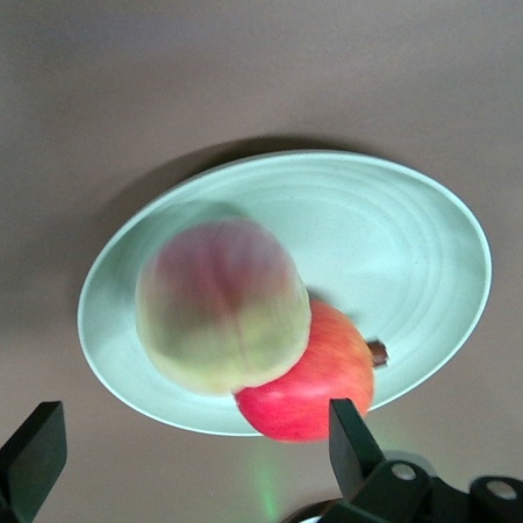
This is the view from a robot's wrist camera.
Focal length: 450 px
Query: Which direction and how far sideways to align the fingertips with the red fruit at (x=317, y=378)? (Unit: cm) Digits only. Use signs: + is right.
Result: 6
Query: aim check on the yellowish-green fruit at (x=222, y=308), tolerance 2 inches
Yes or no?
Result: yes
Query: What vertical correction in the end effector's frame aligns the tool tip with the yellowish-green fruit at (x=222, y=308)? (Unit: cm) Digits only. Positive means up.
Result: 3
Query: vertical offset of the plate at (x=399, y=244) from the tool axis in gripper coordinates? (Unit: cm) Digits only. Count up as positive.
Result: 5
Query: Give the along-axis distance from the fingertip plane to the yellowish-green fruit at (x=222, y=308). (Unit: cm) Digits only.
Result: 3
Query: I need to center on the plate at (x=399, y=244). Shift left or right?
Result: right
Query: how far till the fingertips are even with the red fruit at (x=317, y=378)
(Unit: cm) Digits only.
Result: 6
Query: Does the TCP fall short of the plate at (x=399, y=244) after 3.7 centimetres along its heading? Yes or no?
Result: yes
